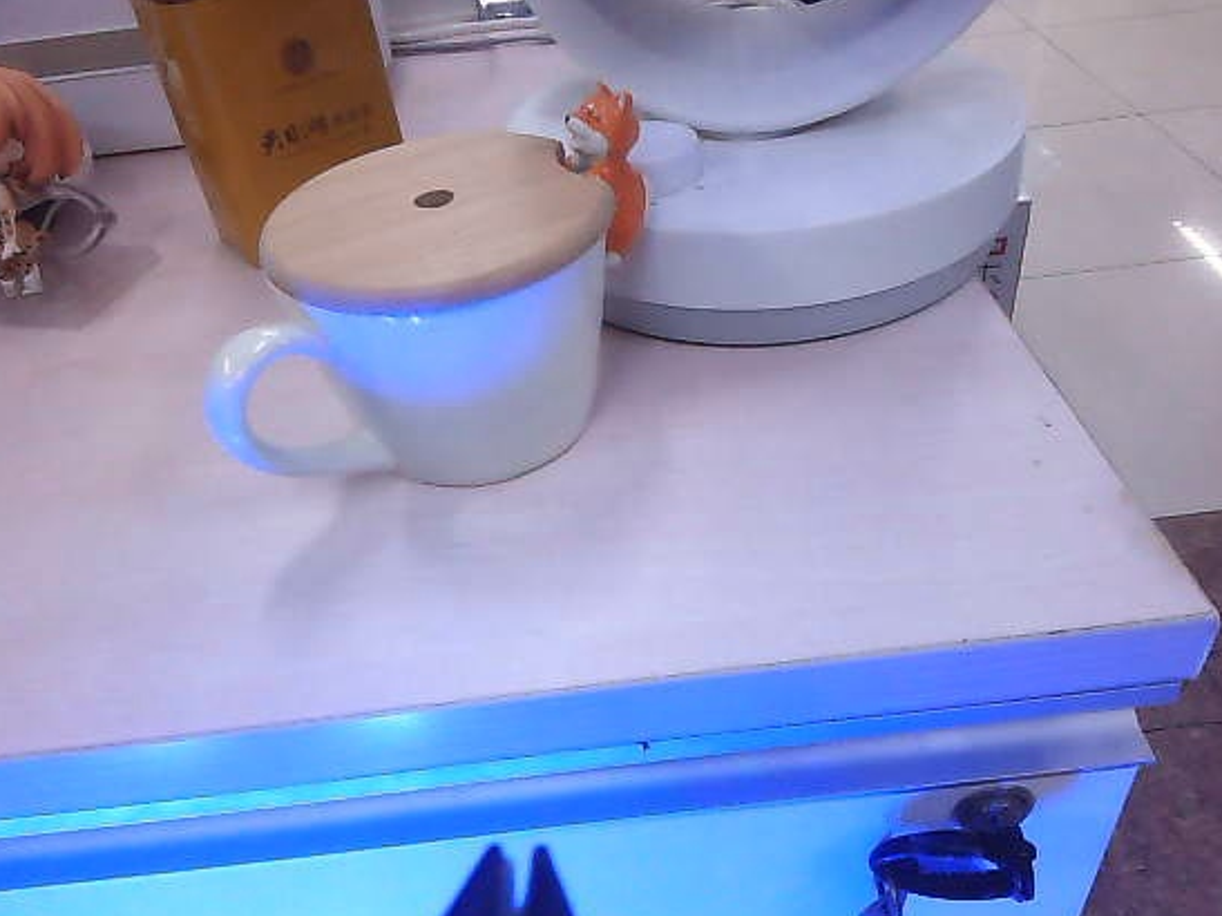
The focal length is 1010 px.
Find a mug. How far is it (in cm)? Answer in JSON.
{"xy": [470, 394], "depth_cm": 29.0}
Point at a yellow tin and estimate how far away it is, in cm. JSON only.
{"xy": [251, 12], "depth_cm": 40.0}
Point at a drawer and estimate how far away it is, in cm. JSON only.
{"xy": [713, 872], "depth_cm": 30.5}
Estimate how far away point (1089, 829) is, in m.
0.302
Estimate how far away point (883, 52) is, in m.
0.364
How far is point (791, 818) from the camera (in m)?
0.291
